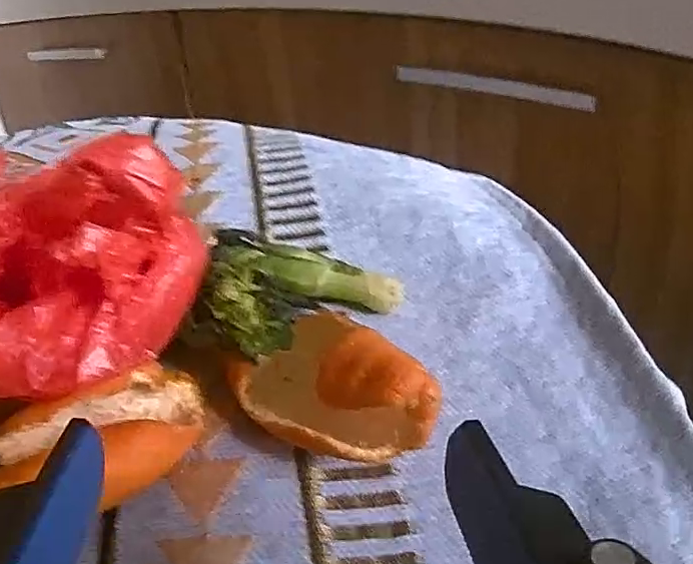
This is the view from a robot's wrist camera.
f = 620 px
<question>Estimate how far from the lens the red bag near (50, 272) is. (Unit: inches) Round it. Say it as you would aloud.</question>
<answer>six inches</answer>
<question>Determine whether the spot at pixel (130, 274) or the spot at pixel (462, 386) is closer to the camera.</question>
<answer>the spot at pixel (130, 274)</answer>
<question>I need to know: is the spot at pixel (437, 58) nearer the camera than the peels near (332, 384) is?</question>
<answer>nope</answer>
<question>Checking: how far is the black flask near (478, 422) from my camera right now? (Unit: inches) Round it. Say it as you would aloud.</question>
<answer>not visible</answer>
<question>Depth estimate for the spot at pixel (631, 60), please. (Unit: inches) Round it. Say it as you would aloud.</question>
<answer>thirteen inches</answer>
